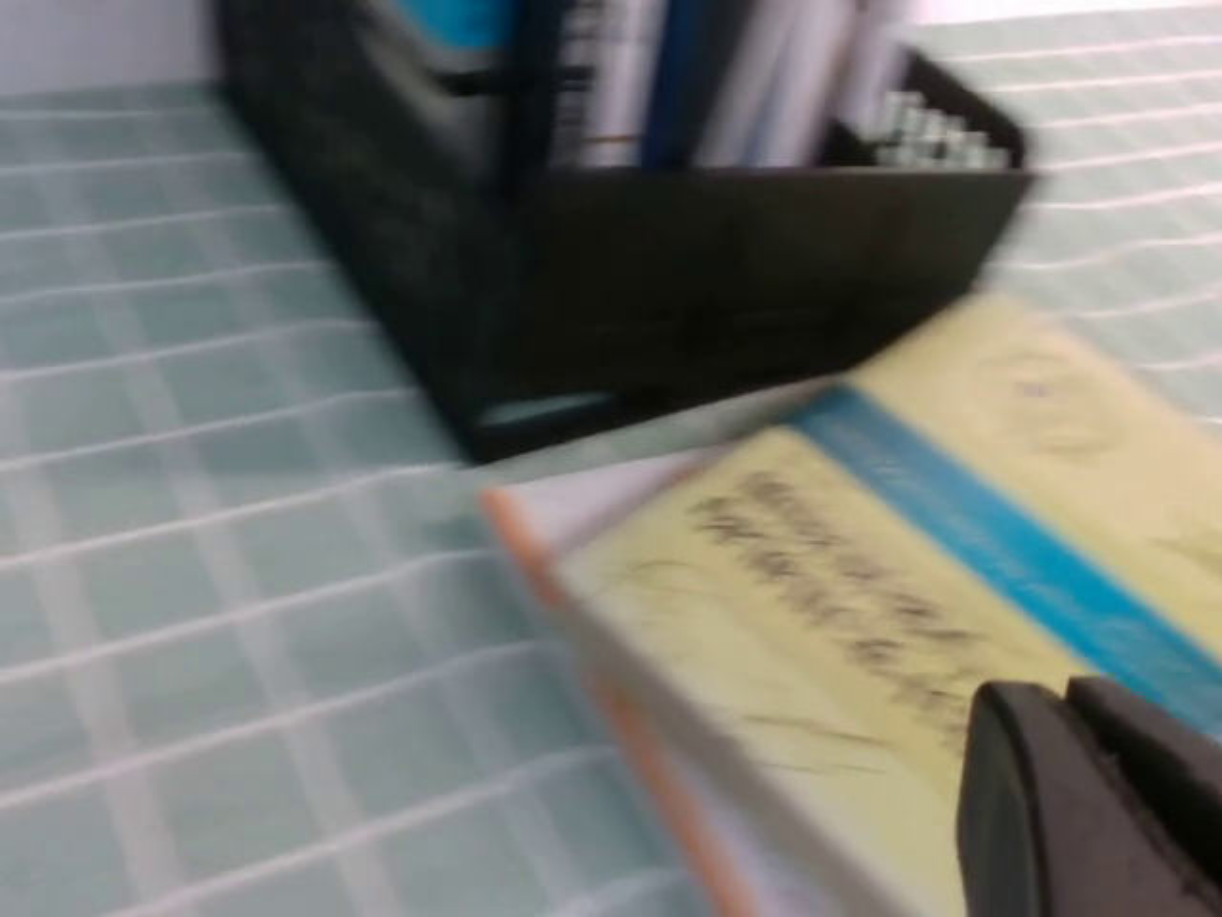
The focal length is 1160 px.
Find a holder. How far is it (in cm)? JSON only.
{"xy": [625, 297], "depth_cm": 38.6}
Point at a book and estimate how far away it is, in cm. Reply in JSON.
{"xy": [986, 507], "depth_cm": 40.1}
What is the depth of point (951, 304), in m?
0.501
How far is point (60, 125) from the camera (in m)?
0.498
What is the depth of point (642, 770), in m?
0.337
